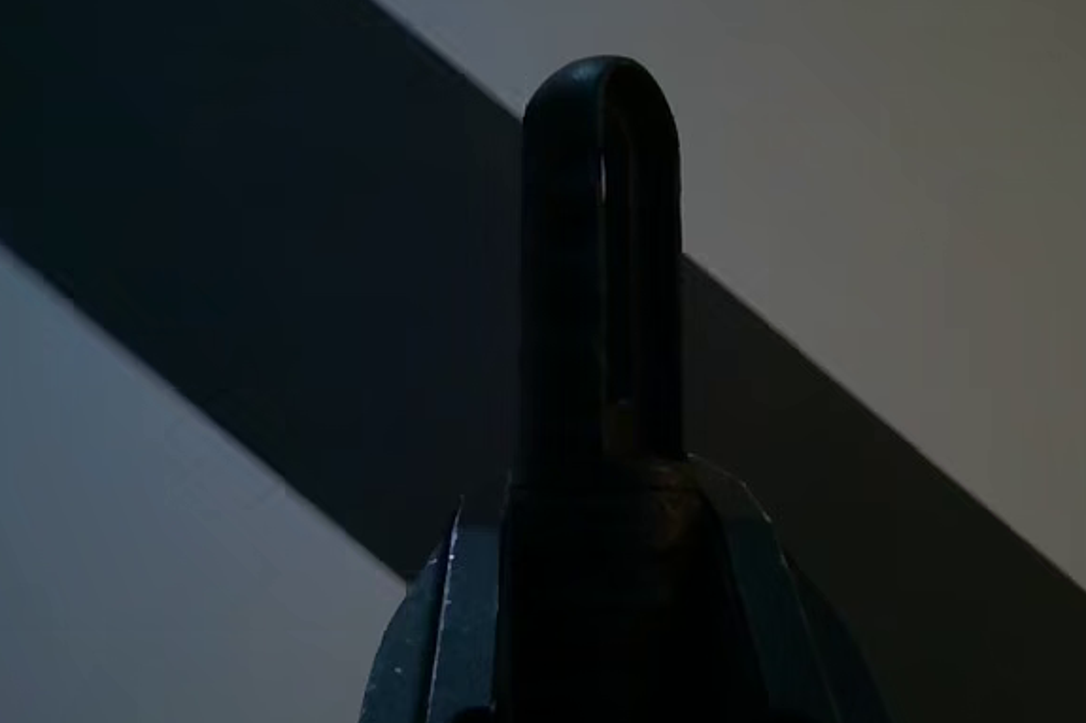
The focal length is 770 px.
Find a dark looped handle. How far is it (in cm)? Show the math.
Location: (599, 359)
Endpoints: (599, 57), (599, 465)
Size in the image = 465 - 57 = 408 px
True size ~ 4.5 cm
Distance from the camera = focal length * true size / size in the image = 770 * 4.5 / 408 = 8.5 cm
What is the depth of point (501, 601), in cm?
7.4
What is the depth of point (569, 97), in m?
0.083
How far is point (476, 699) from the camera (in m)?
0.063
